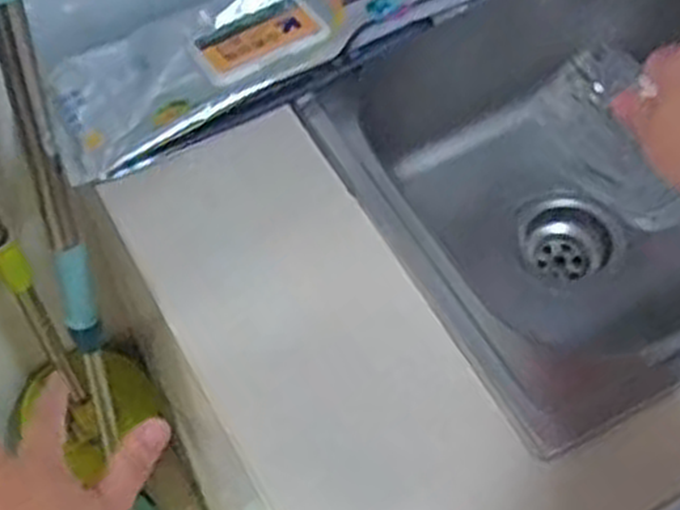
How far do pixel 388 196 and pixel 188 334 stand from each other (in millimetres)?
190

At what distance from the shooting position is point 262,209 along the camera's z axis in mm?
719

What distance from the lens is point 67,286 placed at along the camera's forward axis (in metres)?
0.802

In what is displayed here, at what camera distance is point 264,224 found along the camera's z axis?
712 millimetres

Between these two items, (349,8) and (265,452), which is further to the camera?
(349,8)

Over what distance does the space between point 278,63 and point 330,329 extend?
0.704 ft

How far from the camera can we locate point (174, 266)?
67.4cm

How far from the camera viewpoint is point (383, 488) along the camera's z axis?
0.615m

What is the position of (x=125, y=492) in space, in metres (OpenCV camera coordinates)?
(-0.106, 0.117, 0.462)

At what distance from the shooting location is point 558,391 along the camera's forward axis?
65.6 cm

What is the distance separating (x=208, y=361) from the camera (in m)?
0.640

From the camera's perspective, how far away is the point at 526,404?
25.63 inches

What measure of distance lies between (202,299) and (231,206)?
0.086 m

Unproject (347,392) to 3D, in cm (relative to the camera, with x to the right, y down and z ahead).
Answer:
(0.5, 9.3, 64.4)

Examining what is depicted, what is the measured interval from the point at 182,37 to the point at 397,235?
0.232 metres

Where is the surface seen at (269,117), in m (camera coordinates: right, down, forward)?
(-0.056, -0.106, 0.754)

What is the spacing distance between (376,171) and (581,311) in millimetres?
283

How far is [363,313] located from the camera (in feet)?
2.211

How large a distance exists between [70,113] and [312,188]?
190 millimetres

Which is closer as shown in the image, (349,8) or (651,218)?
(651,218)

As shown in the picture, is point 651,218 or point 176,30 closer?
point 651,218
